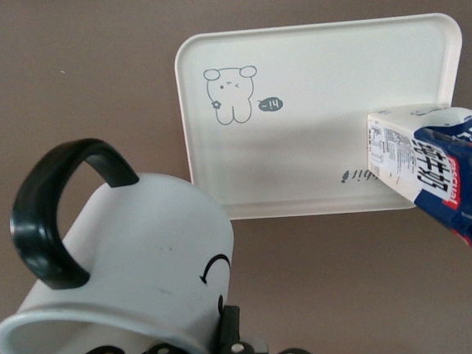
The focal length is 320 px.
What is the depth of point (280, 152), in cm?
39.7
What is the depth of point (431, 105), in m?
0.354
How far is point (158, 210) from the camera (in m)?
0.142
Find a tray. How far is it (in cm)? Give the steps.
Location: (278, 100)
Edge pixels: (315, 25), (332, 212)
Apparent span = √((332 - 315)² + (212 - 25)²) = 188 px
Real span ≈ 22.4 cm
Depth = focal length · real span / apparent span = 320 · 22.4 / 188 = 38.1 cm
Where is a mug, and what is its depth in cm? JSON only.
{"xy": [136, 277], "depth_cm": 12.0}
